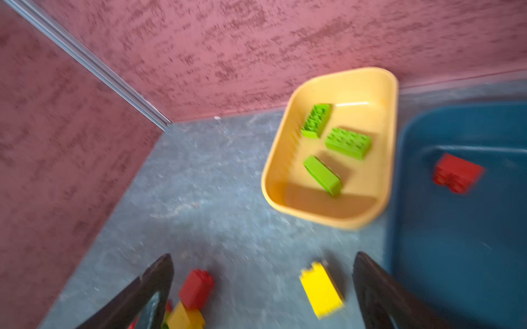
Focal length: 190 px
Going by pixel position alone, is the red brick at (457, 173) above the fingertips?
Yes.
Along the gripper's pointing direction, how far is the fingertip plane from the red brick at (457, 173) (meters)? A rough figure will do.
0.11 meters.
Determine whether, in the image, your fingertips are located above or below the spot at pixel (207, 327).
Above.
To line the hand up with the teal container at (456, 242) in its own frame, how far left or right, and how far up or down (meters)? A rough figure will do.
Right by 0.21 meters / down by 0.07 meters.
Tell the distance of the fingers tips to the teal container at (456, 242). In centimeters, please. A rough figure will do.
24 centimeters.
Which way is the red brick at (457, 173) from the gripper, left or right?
Right.
